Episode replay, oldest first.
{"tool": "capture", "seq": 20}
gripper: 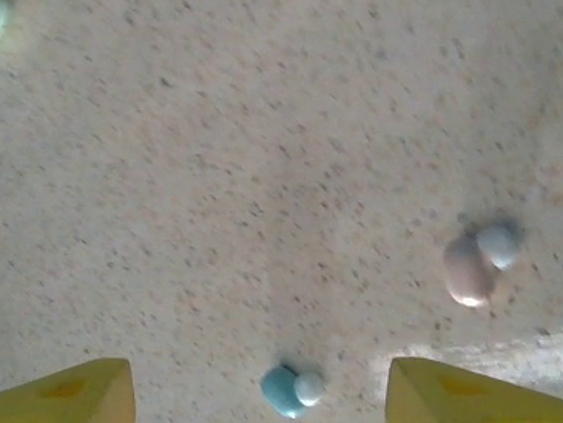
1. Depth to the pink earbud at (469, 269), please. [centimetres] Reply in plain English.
I'd estimate 19.3 centimeters.
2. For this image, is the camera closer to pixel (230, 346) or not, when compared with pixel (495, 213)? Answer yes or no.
no
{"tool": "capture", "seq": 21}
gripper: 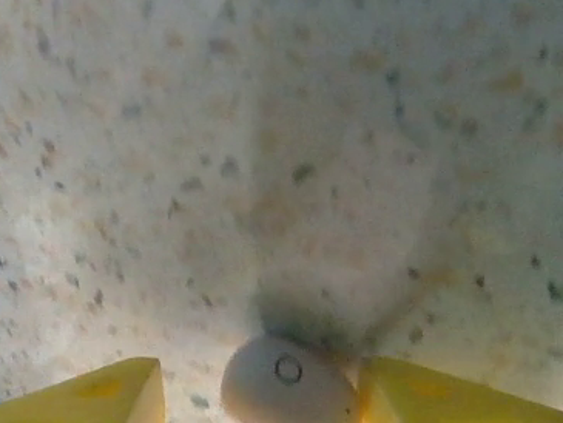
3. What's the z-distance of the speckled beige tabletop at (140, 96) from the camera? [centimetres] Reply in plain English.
Its depth is about 7.3 centimeters.
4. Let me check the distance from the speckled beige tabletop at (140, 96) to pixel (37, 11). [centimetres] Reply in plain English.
~1.6 centimeters
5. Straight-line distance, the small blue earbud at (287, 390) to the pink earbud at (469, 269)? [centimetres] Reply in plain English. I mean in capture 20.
~10.1 centimeters
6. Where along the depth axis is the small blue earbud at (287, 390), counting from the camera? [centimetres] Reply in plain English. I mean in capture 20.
Approximately 25.6 centimeters.
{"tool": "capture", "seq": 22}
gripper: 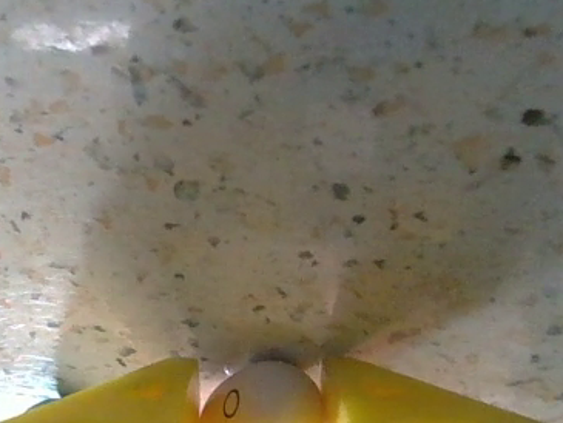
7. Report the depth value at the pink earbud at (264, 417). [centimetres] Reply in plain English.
It's 8.5 centimeters away.
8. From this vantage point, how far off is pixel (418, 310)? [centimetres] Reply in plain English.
The camera is 8.1 centimeters from pixel (418, 310).
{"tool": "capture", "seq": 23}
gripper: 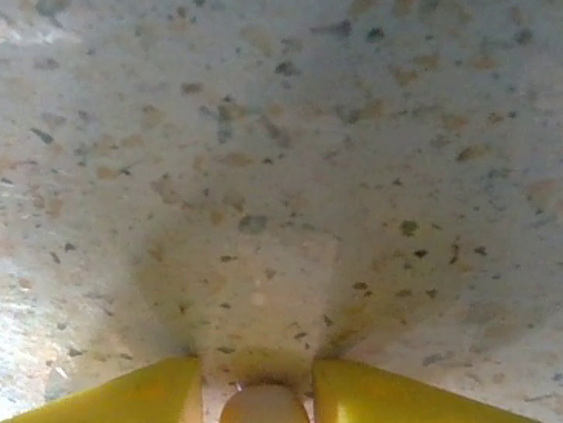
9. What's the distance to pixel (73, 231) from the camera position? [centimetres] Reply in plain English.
7.3 centimeters, roughly.
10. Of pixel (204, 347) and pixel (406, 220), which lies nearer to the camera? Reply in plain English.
I'd say pixel (406, 220).
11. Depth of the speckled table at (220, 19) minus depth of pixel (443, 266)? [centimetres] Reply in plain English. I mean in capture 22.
I'd say -2.0 centimeters.
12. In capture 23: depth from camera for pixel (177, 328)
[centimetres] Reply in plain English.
Roughly 8.7 centimeters from the viewpoint.
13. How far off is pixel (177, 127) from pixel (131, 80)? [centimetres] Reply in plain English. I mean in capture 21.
About 0.8 centimeters apart.
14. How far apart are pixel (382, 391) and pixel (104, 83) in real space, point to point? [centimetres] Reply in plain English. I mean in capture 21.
Around 5.3 centimeters, point to point.
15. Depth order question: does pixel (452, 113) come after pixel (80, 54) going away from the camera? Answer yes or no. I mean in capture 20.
no
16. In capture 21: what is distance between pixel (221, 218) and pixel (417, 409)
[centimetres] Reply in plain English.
I'd say 3.4 centimeters.
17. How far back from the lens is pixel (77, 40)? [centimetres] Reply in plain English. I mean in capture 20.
27.2 centimeters or so.
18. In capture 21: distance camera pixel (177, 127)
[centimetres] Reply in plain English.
That's 7.4 centimeters.
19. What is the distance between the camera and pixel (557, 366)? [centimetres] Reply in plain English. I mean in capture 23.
Its depth is about 8.9 centimeters.
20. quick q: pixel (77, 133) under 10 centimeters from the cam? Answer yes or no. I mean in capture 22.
yes
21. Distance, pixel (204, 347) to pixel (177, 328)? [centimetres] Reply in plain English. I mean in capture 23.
Around 0.6 centimeters.
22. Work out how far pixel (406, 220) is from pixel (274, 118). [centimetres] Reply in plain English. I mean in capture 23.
Looks like 2.0 centimeters.
